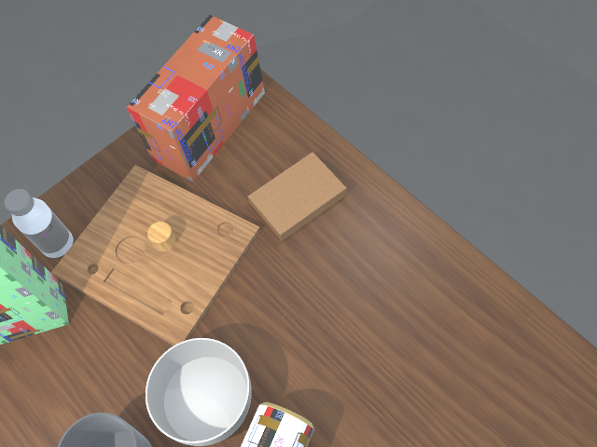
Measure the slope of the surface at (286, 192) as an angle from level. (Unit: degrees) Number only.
0

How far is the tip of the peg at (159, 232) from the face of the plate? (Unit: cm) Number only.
2.7

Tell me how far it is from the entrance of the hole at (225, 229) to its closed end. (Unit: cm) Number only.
0.3

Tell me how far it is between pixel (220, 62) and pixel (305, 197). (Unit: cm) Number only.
20.5

